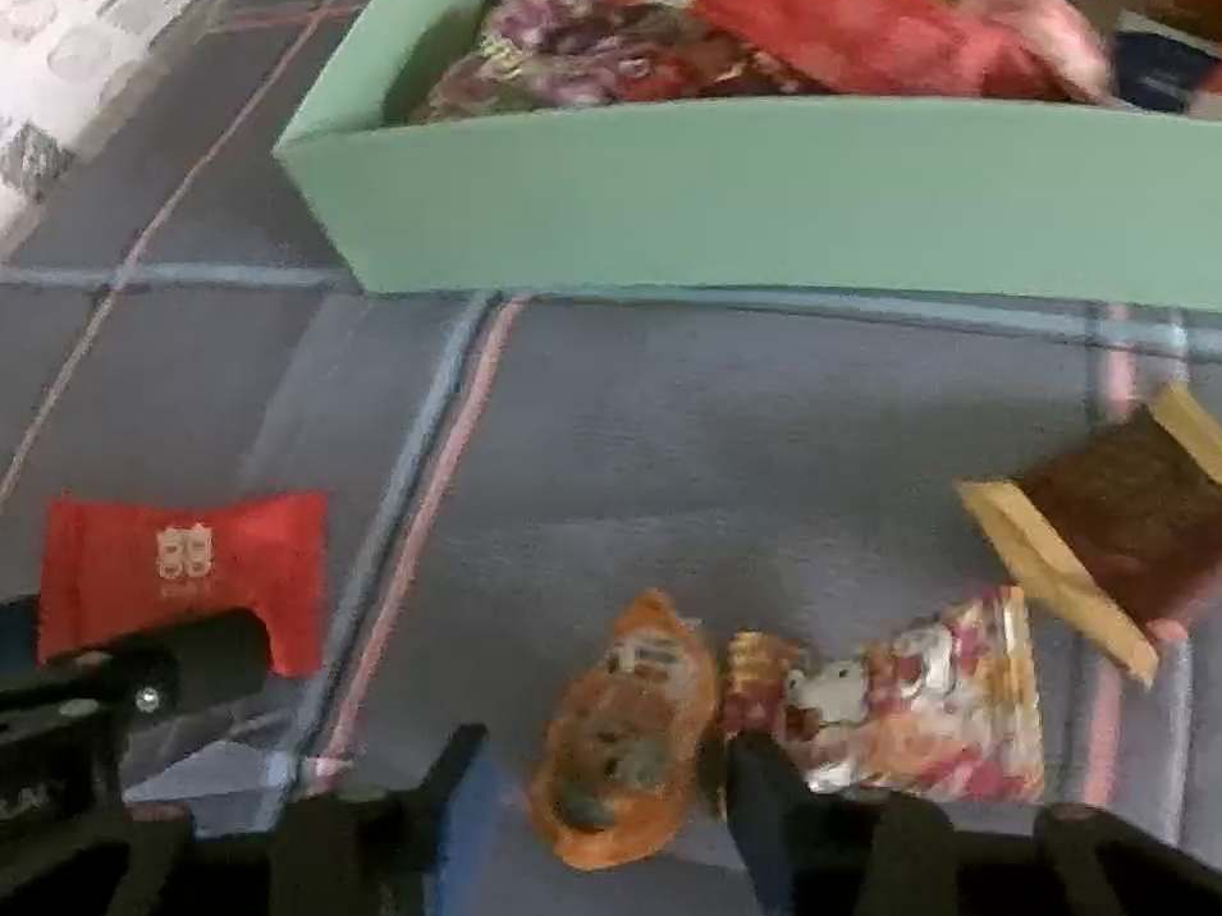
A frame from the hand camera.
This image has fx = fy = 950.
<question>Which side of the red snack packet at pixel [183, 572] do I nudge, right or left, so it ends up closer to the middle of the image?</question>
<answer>left</answer>
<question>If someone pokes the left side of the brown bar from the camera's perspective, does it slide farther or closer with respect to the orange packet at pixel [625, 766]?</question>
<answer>farther</answer>
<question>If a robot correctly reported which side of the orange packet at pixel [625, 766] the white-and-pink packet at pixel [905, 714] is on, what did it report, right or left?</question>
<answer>right</answer>
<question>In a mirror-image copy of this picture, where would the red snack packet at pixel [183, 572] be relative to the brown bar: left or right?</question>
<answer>right</answer>
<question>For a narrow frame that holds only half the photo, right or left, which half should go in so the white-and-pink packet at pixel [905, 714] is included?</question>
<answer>right</answer>
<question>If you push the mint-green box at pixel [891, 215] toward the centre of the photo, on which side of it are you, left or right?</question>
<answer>right</answer>
